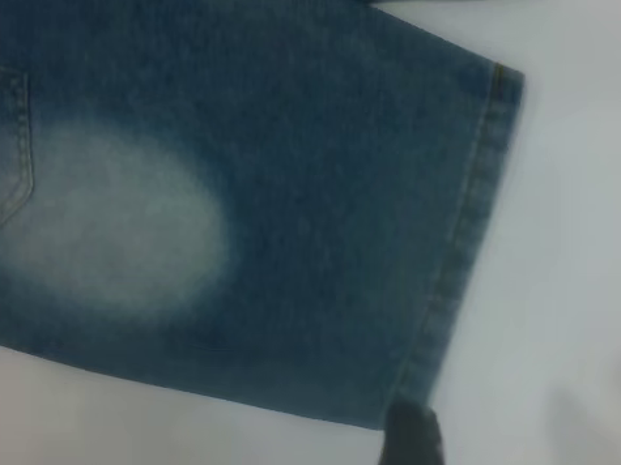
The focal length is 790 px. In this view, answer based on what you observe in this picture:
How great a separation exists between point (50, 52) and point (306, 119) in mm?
167

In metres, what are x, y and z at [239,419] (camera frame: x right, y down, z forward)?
(-0.038, 0.101, 0.428)

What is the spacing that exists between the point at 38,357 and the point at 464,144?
269 mm

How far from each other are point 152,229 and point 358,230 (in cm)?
12.0

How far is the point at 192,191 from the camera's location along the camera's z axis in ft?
1.491

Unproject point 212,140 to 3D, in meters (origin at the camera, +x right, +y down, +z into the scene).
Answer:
(-0.056, -0.053, 0.457)

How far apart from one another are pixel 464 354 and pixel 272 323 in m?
0.103

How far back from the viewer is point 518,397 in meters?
0.393

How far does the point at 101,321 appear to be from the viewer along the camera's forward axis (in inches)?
17.89

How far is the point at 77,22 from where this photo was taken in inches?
19.19

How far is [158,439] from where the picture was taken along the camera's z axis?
17.18 inches

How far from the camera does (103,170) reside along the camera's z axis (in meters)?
0.470

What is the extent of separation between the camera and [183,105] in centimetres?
46.5

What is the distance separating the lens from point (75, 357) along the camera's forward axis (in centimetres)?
45.8

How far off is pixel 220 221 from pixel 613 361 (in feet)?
0.718

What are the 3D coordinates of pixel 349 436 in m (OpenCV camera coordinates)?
(0.020, 0.106, 0.411)

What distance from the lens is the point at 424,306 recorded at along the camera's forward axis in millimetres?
412

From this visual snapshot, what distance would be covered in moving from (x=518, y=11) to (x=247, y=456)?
27.7 cm
